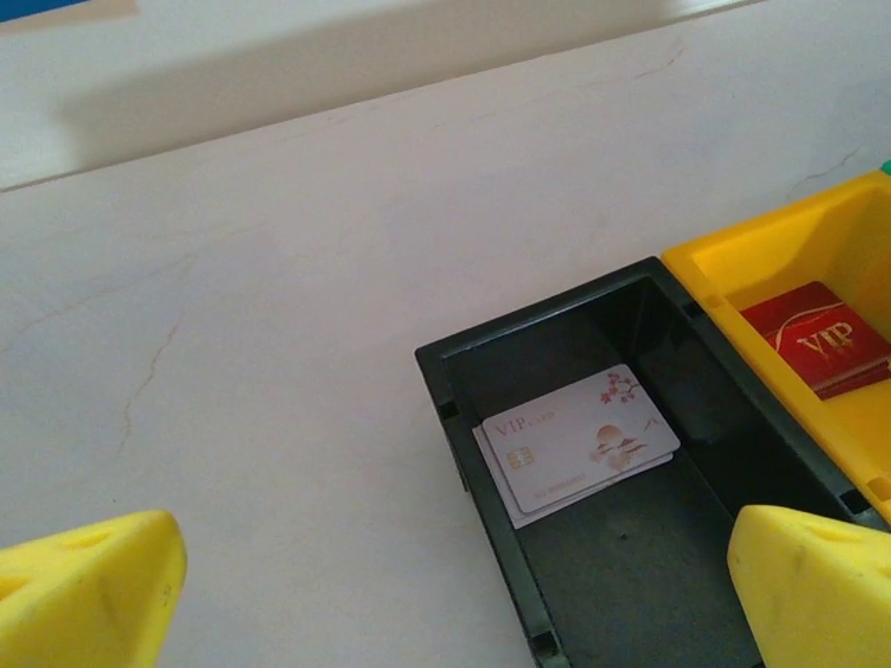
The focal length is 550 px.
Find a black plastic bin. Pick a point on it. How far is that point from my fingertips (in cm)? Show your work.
Where the fingertips would meet: pixel (455, 537), depth ≈ 9.4 cm
Black plastic bin: pixel (617, 578), depth ≈ 24.4 cm
Ahead = object depth − fingertip depth = 24.4 − 9.4 = 15.0 cm
Right of the fingertips ≈ 7.5 cm
Down from the fingertips ≈ 7.5 cm
Straight-line distance = √(ahead² + right² + down²) = √(15.0² + 7.5² + 7.5²) = 18.4 cm
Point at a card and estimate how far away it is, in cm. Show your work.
Location: (589, 432)
Edge pixels: (500, 469), (654, 406)
Apparent span = √((654 − 500)² + (469 − 406)²) = 166 px
Actual span ≈ 8.5 cm
Distance = focal length × actual span ÷ apparent span = 550 × 8.5 ÷ 166 = 28.2 cm
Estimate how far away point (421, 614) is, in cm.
25.1
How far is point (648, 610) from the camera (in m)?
0.23
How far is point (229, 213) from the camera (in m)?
0.44
